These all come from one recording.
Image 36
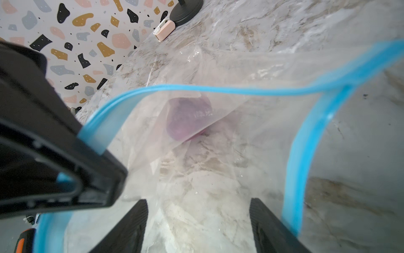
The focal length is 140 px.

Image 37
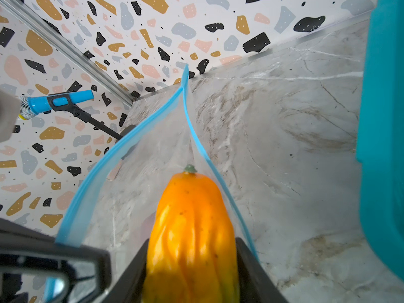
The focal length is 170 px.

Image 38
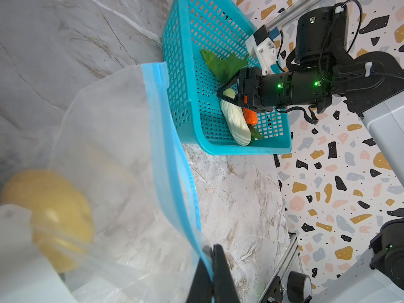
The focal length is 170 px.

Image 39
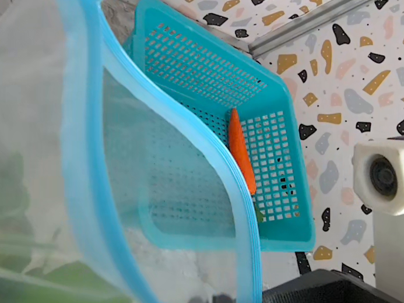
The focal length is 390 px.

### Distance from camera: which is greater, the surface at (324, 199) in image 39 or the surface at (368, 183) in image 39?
surface at (324, 199) in image 39

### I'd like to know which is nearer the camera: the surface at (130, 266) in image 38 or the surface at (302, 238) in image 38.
surface at (130, 266) in image 38

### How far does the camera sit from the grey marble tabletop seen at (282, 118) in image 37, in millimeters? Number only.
278

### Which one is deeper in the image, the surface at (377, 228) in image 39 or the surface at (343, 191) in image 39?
surface at (343, 191) in image 39

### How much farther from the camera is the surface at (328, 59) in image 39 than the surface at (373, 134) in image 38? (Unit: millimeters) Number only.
571

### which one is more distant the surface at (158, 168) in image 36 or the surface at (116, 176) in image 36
surface at (158, 168) in image 36

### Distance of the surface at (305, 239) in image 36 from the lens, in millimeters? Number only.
133

